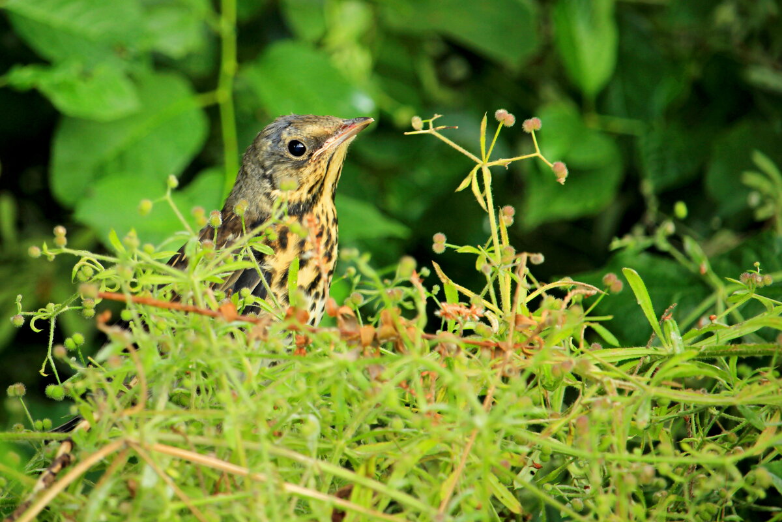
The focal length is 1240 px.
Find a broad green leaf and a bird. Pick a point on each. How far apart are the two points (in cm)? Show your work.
Broad green leaf: at (129, 142), depth ≈ 60.8 cm
Bird: at (302, 208), depth ≈ 54.9 cm
Difference in the image plane ≈ 9.6 cm
Depth difference = 60.8 - 54.9 = 5.9 cm
Straight-line distance = √(difference in the image plane² + depth difference²) = √(9.6² + 5.9²) = 11.3 cm
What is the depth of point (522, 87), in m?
0.729
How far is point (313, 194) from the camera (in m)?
0.552
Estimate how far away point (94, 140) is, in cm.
61.0
